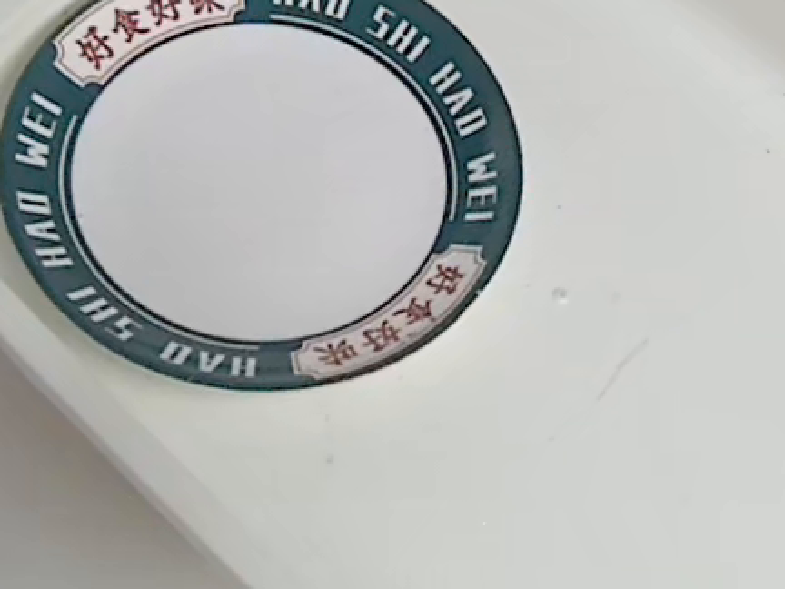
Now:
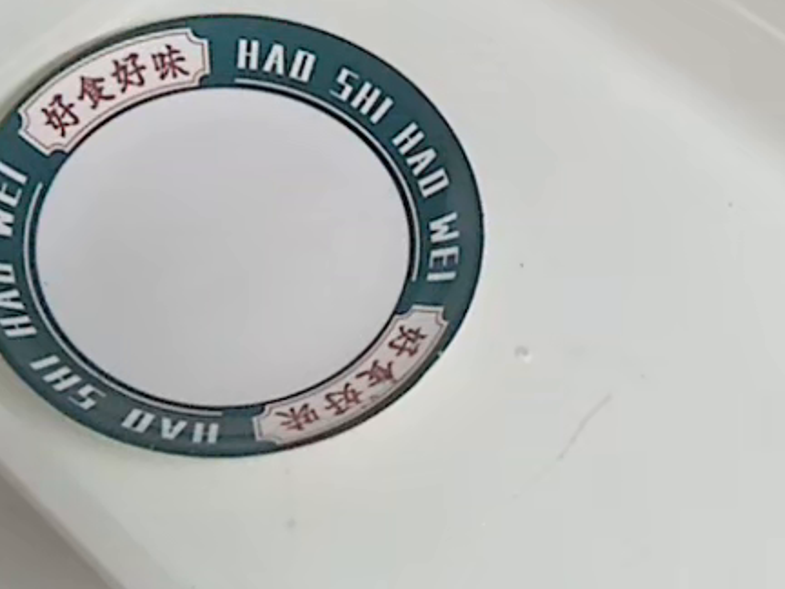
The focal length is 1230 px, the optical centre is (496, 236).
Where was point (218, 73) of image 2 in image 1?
[254, 9]
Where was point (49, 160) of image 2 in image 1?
[84, 93]
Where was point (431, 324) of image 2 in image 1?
[469, 263]
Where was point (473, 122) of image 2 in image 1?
[511, 63]
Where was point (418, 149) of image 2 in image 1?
[456, 89]
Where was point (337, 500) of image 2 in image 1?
[375, 436]
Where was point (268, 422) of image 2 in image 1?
[305, 357]
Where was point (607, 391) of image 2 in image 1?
[646, 334]
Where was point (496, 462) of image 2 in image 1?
[534, 402]
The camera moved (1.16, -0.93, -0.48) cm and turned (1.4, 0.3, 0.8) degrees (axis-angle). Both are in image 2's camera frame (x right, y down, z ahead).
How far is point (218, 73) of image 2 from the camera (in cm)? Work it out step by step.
Match in image 1: (254, 9)
Lens distortion: small, but non-square pixels can throw off triangulation
Estimated depth ≈ 47.7 cm
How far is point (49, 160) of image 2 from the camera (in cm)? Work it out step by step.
Match in image 1: (84, 93)
Lens distortion: small, but non-square pixels can throw off triangulation
Estimated depth ≈ 44.0 cm
